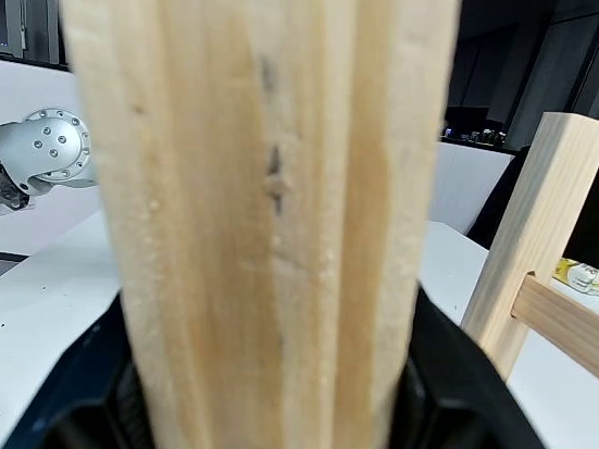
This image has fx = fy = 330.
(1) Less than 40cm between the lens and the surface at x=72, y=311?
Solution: Yes
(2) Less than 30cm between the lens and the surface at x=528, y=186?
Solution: Yes
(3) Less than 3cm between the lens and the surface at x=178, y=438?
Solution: No
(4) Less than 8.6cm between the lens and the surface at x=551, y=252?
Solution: No
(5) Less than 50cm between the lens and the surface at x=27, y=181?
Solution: Yes
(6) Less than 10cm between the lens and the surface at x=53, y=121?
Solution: No
